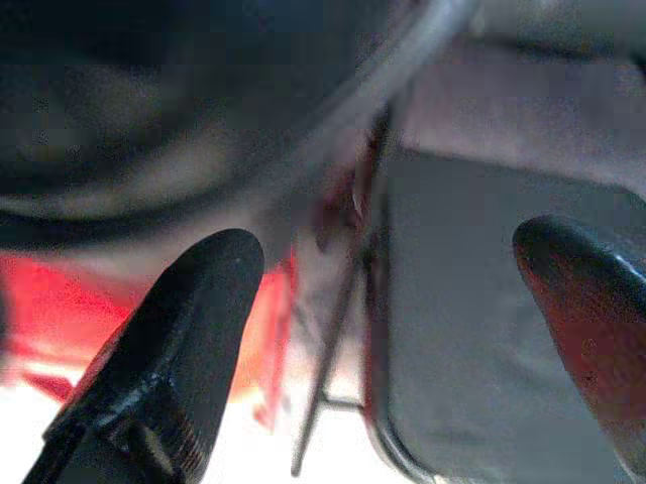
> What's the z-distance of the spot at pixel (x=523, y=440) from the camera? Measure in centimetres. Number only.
36.9
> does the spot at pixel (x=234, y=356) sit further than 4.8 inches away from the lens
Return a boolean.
False
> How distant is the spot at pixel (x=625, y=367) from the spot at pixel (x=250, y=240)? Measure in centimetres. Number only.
7.8
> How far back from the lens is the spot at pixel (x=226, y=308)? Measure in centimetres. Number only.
7.7
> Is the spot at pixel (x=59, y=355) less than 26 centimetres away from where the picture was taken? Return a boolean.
False
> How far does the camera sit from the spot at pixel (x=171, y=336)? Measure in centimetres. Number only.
6.1
